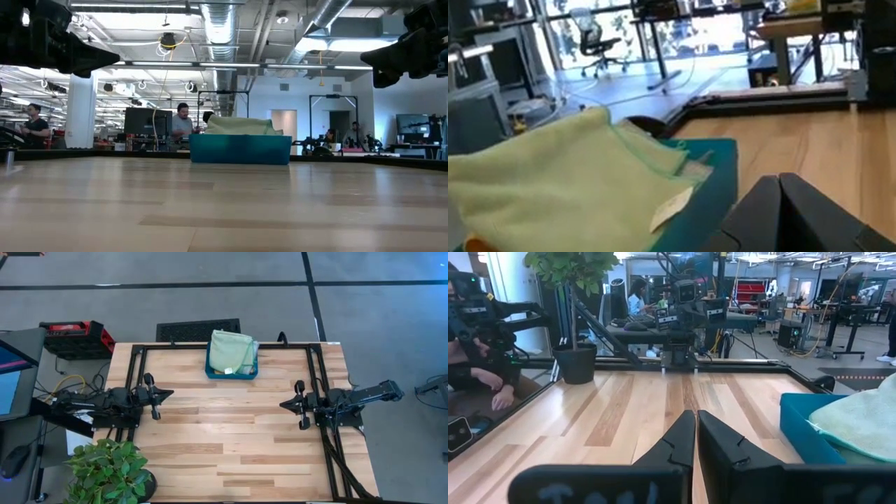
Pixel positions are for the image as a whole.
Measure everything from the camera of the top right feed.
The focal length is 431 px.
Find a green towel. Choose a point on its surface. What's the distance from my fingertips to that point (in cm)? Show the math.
Where the fingertips would meet: at (775, 193), depth ≈ 11.0 cm
Green towel: at (561, 194), depth ≈ 40.5 cm
Ahead = object depth - fingertip depth = 40.5 - 11.0 = 29.5 cm
Right of the fingertips ≈ -17.5 cm
Down from the fingertips ≈ 5.2 cm
Straight-line distance = sqrt(ahead^2 + right^2 + down^2) = sqrt(29.5^2 + (-17.5)^2 + 5.2^2) = 34.7 cm
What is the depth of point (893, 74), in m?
0.711
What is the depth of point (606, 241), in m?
0.380
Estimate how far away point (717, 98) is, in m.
0.866
